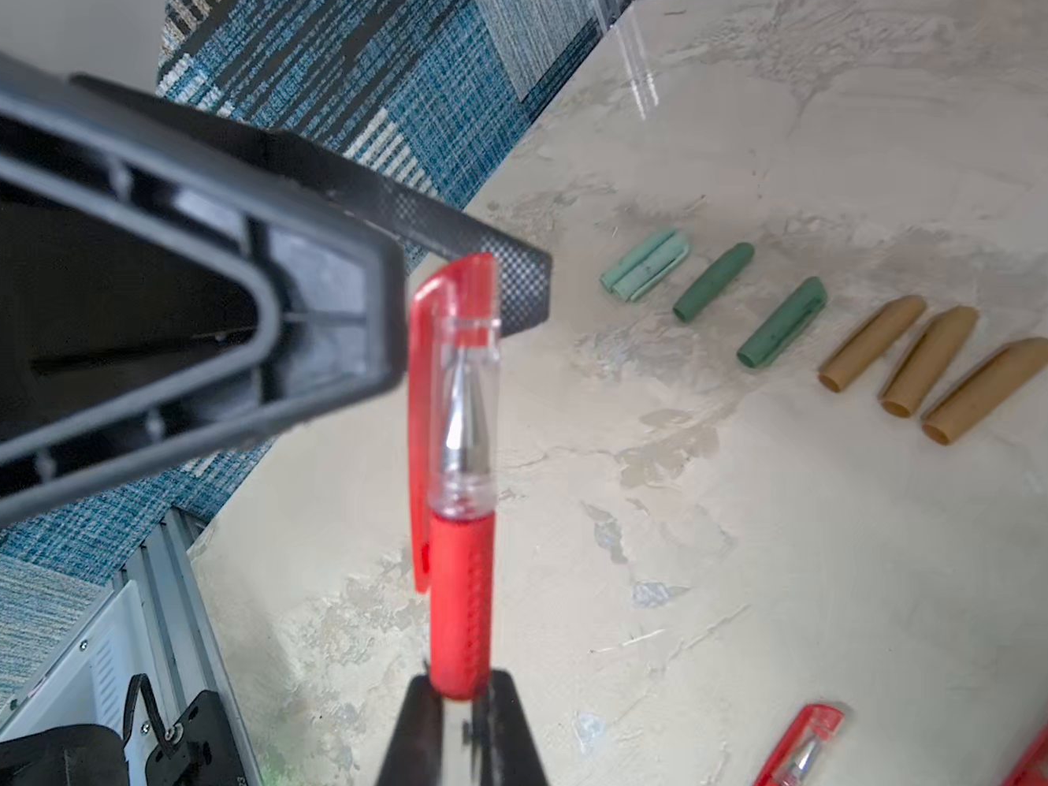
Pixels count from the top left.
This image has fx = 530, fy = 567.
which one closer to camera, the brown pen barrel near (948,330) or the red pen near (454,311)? red pen
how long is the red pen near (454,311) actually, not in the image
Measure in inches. 2.5
